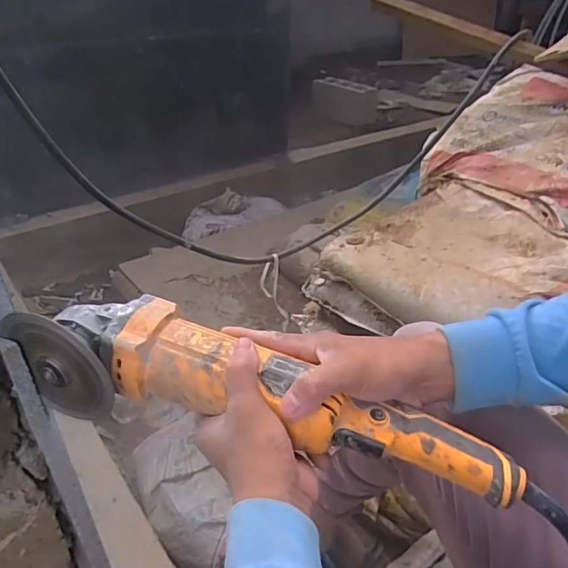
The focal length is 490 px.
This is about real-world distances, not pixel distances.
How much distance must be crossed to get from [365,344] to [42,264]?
1.734 metres

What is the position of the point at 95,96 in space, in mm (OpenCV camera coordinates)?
(-721, -716, 1890)

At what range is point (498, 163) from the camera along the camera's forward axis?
0.849 m

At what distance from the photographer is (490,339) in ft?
1.187

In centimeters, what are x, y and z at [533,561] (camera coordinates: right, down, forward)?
(18.7, 20.8, 35.9)

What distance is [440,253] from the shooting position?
73.6cm

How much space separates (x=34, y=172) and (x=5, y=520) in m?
1.459

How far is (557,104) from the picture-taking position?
2.952ft

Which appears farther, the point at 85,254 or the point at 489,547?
the point at 85,254

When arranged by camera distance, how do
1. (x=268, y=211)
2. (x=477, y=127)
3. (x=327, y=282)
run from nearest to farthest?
(x=327, y=282) < (x=477, y=127) < (x=268, y=211)

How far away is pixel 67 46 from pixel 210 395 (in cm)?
176.3

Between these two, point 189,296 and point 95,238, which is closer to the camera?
point 189,296

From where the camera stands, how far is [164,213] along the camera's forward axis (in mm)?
2006

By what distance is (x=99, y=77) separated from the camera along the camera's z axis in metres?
1.843

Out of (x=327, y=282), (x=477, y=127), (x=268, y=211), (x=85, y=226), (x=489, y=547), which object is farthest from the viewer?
(x=268, y=211)

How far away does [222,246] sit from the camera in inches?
73.03

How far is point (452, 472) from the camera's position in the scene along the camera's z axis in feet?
1.098

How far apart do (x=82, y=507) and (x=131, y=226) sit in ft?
5.071

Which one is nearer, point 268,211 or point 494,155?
point 494,155

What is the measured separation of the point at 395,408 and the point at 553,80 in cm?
88.9

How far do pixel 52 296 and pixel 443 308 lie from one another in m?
1.472

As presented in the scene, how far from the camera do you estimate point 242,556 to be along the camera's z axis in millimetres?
265

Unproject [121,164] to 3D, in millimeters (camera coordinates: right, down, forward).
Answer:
(-701, -515, 2126)
